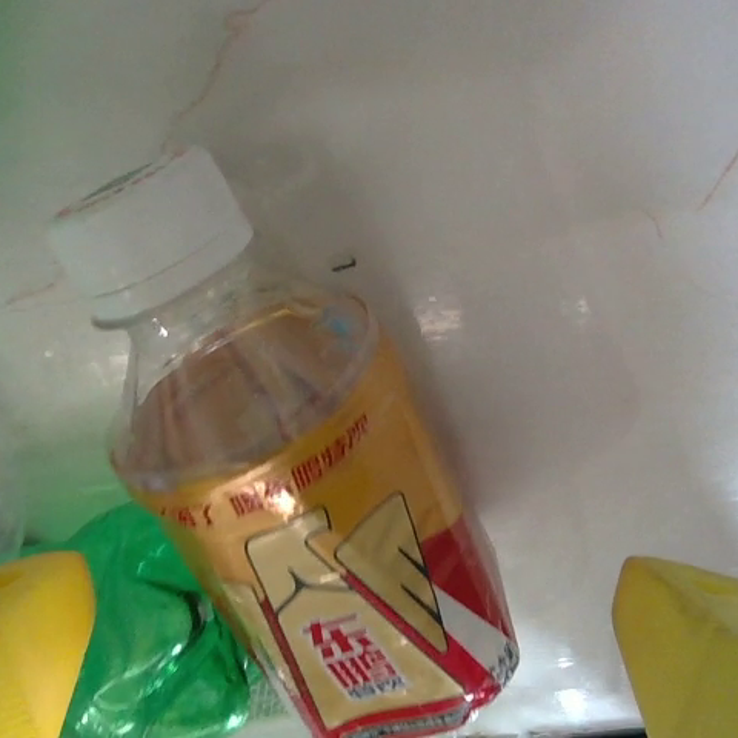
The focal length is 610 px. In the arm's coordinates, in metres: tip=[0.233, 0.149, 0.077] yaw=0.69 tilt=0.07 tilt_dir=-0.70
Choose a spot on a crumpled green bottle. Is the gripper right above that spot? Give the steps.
Crumpled green bottle: pixel (149, 632)
Going straight down, the gripper lands at: (353, 538)
Offset right in the image ≈ -0.044 m
Offset up in the image ≈ -0.040 m
Image right, in the arm's axes = (cos(yaw), sin(yaw)) = (cos(0.69), sin(0.69)) = (0.771, 0.637)
Image up, in the arm's axes = (-sin(yaw), cos(yaw)) = (-0.637, 0.771)
Move = offset right * image right + offset up * image up = -0.044 * (0.771, 0.637) + (-0.040) * (-0.637, 0.771) = (-0.008, -0.059) m
New position = tip + move = (0.233, 0.149) + (-0.008, -0.059) = (0.225, 0.090) m
Length of the move = sqrt((-0.008)^2 + (-0.059)^2) = 0.060 m
Lined up (within 0.02 m)? 0.060 >= 0.02, so no
